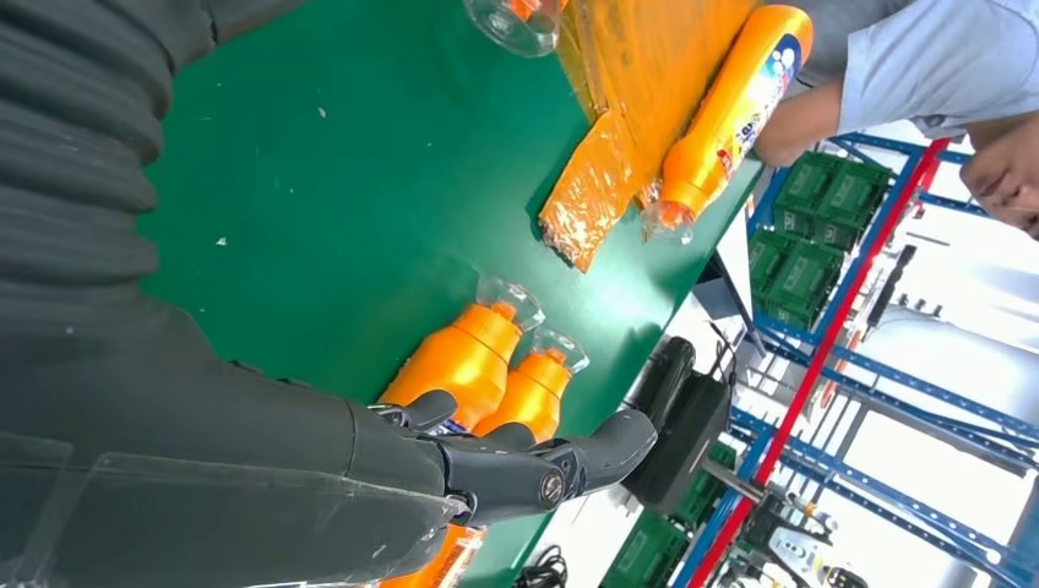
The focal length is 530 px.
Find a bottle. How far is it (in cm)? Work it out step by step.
Pixel: (770, 52)
Endpoints: (700, 108), (754, 140)
Size in pixels = √((754 − 700)² + (140 − 108)²) = 63 px
True size ≈ 6.8 cm
Depth = focal length × true size ÷ size in pixels = 530 × 6.8 ÷ 63 = 57.2 cm
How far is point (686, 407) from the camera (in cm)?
90.9
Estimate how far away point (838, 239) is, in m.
2.522
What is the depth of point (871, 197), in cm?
247.9
